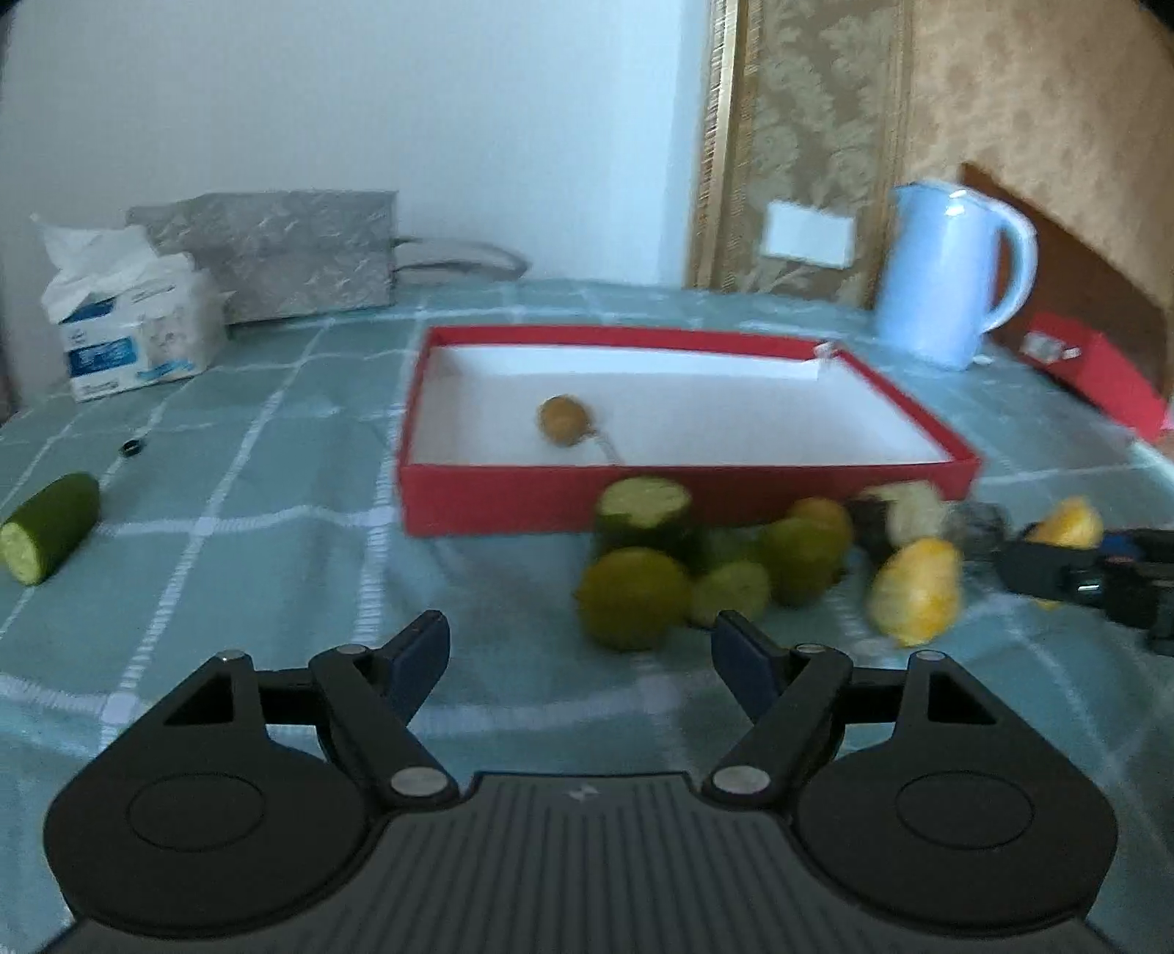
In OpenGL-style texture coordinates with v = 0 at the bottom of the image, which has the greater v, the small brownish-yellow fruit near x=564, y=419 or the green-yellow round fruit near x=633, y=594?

the small brownish-yellow fruit

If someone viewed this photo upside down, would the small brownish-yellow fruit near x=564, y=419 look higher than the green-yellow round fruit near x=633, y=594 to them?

no

